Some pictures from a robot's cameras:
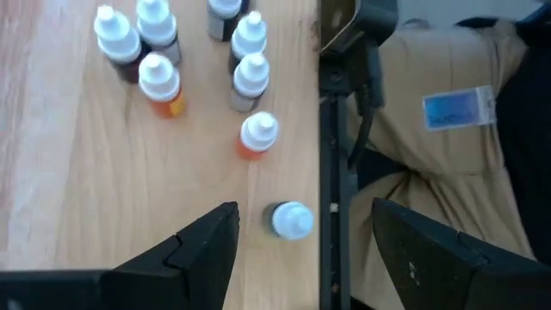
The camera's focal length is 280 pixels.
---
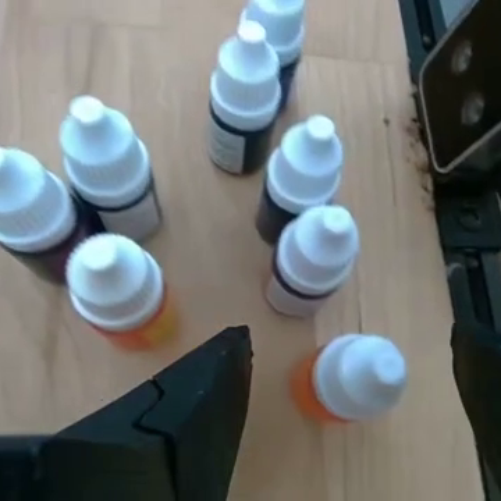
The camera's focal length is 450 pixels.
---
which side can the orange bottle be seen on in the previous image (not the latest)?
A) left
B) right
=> A) left
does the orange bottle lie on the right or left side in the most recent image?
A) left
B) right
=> B) right
